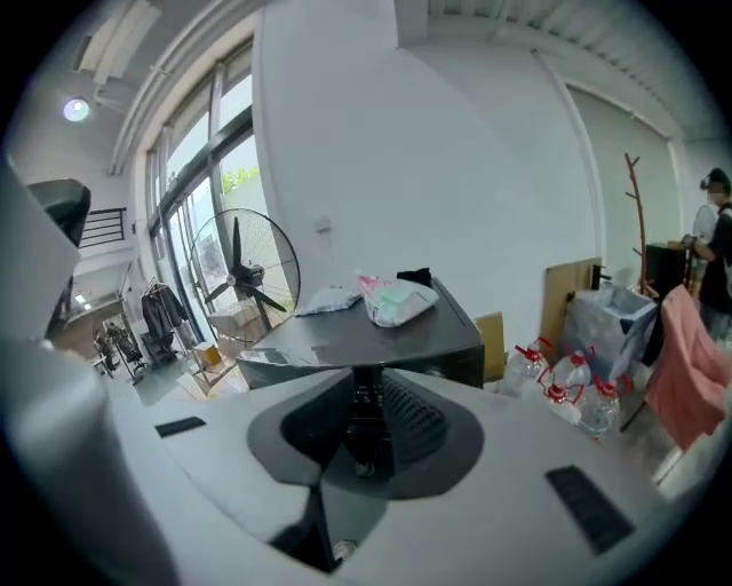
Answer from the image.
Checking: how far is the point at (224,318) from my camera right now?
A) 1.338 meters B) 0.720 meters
A)
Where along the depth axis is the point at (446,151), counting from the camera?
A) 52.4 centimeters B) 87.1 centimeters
B)
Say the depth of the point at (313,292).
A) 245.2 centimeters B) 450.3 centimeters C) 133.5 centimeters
C)
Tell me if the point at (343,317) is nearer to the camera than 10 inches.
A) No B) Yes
A)
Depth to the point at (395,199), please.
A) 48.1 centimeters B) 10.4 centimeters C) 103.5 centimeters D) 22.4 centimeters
C)
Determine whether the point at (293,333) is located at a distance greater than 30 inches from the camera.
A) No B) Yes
A)
